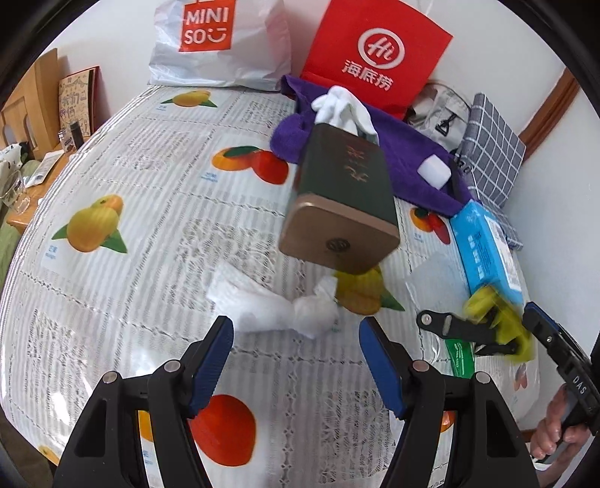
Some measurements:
Operator: Find the distance between the crumpled white tissue at (x=269, y=304) and the dark green tissue box at (x=345, y=195).
Robot: 3.5 in
Operator: Find the distance between the point at (x=128, y=269) and the point at (x=193, y=326).
Robot: 2.7 in
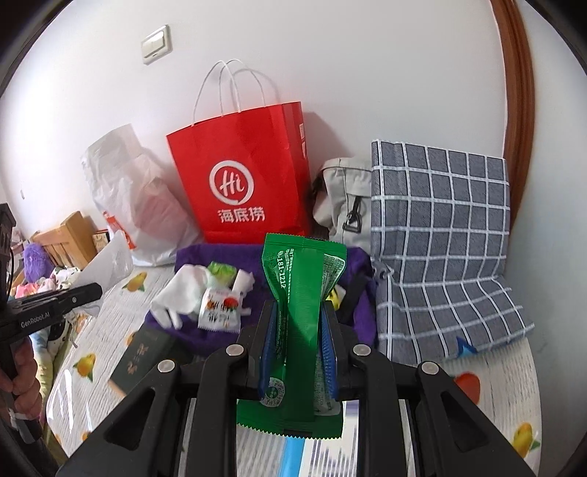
Operator: Find the distance between the point at (x=134, y=287) and the green packet at (x=301, y=279).
Robot: 19.0 in
Operator: Find the distance between the point at (x=176, y=313) and the point at (x=431, y=276).
Robot: 15.3 in
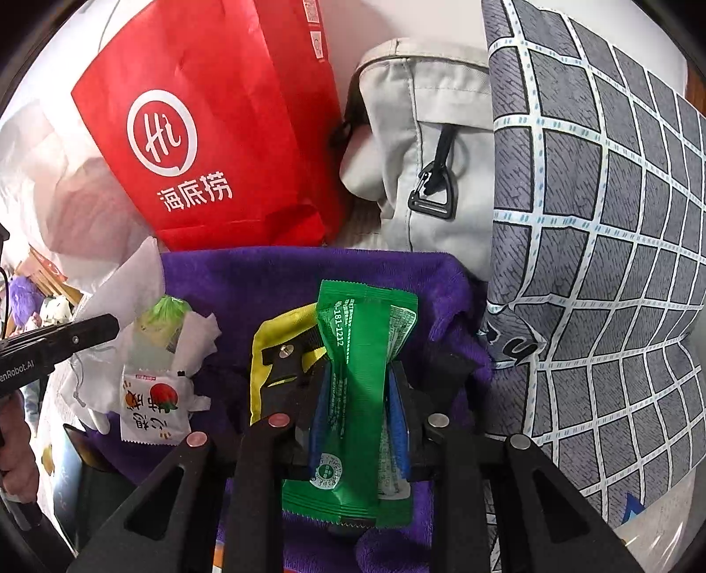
Operator: Find the distance between the white snack packet at (x=150, y=406) and the green sachet at (x=362, y=375).
Robot: 6.3 in
Operator: Find the distance between the grey bag at (x=424, y=146) and the point at (x=429, y=515).
Robot: 8.3 in
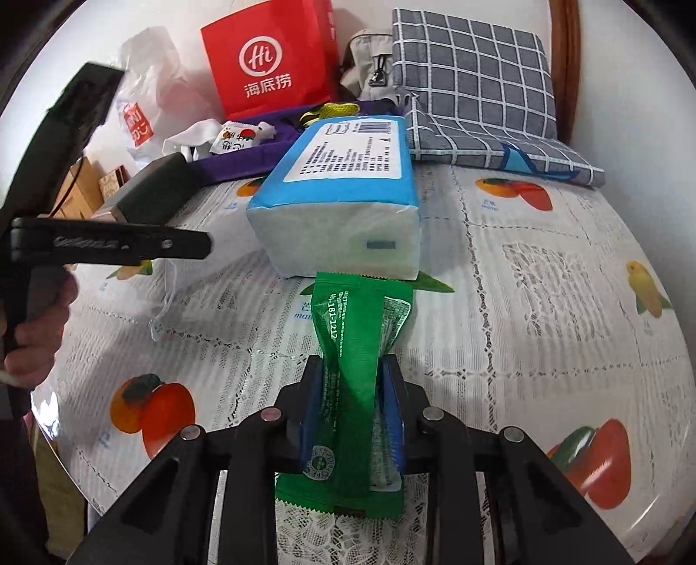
Operator: Find the distance between the point at (x=423, y=447) and the fruit-print tablecloth at (x=544, y=283).
Robot: 5.5 in
Operator: Find the distance between the point at (x=246, y=332) and the blue tissue pack at (x=344, y=196).
Robot: 3.6 in
